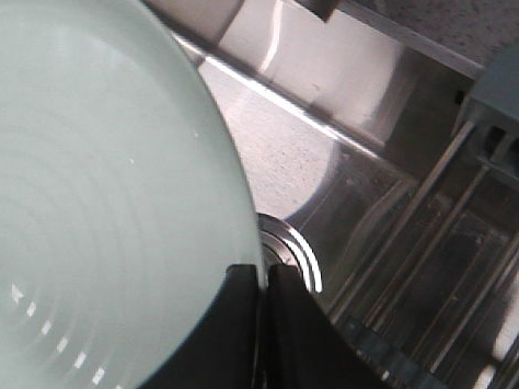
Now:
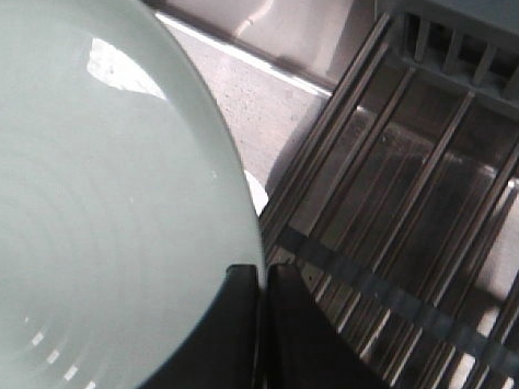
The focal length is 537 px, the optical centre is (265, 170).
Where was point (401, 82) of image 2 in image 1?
[474, 180]
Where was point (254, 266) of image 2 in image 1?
on the gripper
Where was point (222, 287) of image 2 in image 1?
on the gripper
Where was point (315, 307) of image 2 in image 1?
on the gripper
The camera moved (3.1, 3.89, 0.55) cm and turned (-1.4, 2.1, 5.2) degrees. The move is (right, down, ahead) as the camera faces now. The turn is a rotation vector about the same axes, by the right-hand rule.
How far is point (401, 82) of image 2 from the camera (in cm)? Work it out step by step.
In image 1: (474, 180)
Lens distortion: small
Without the rotation = (474, 180) rotated by (1.4, -2.1, -5.2) degrees = (451, 149)
Parallax in y = 149 - 82 = 67 px
Pixels from centre = 149 - 170 = -21 px
Depth = (focal length × move down - pixels from centre × move ahead) / parallax = (537 × 3.89 - (-21) × 0.55) / 67 = (2088.93 - (-11.55)) / 67 = 2100.48 / 67 = 31.4 cm
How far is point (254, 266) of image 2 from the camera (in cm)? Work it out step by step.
In image 1: it moves with the camera, so can't triangulate
Estimated depth ≈ 11.3 cm
